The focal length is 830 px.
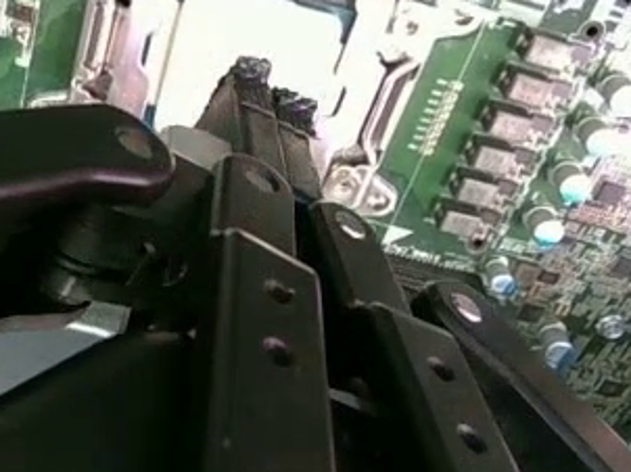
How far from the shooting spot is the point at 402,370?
3.66 inches

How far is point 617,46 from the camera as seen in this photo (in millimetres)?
214

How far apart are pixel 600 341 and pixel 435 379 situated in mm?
191

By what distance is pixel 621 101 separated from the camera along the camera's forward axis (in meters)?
0.21

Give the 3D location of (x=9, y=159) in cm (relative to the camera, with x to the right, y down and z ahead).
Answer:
(-3.5, -0.9, 9.2)

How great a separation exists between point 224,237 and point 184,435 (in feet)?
0.10

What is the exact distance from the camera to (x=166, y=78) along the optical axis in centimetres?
20.2

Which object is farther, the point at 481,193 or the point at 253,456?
the point at 481,193

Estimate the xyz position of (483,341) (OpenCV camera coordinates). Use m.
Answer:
(0.022, 0.014, 0.118)

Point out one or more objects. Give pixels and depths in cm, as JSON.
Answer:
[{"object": "cpu", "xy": [245, 19], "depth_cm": 19.5}]

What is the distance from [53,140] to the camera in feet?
0.33

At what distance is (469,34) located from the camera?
0.685 ft

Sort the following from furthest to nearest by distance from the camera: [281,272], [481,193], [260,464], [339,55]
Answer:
[481,193]
[339,55]
[281,272]
[260,464]

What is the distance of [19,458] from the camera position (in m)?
0.07

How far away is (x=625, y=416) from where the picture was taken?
28.8 centimetres

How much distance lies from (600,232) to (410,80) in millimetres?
75

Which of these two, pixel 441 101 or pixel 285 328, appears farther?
pixel 441 101
